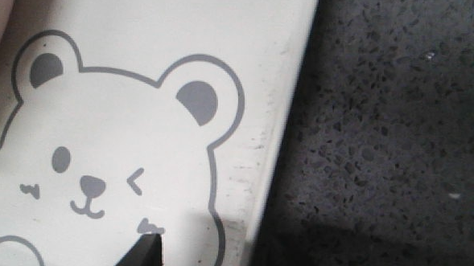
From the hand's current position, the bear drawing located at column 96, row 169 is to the left.
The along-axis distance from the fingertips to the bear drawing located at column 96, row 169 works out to 3.2 cm.
